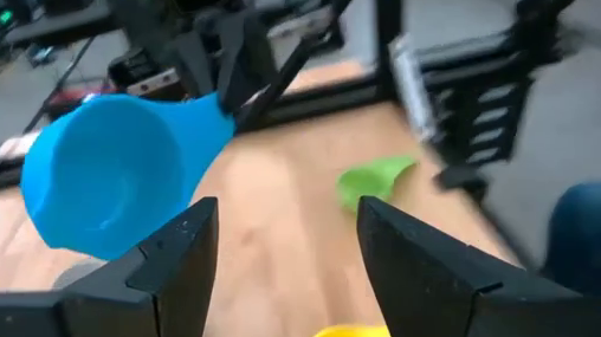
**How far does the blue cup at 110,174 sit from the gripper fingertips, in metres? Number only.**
0.097

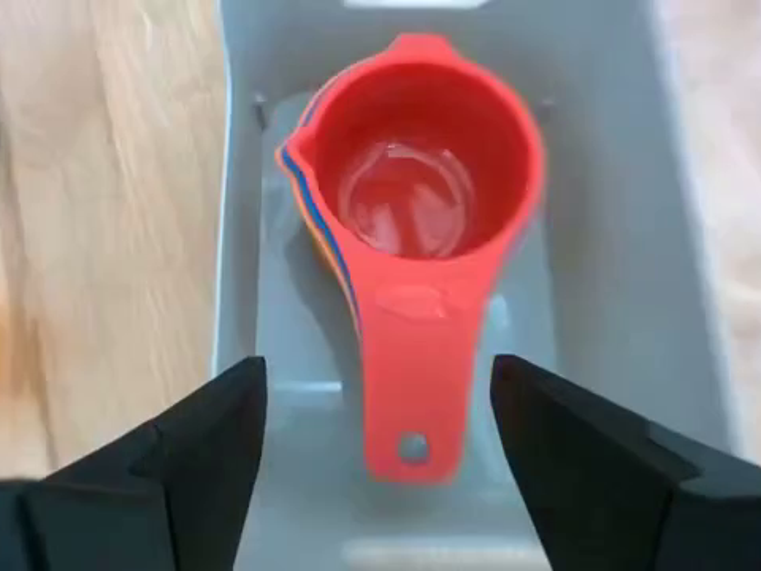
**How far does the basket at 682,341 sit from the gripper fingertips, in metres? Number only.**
0.105

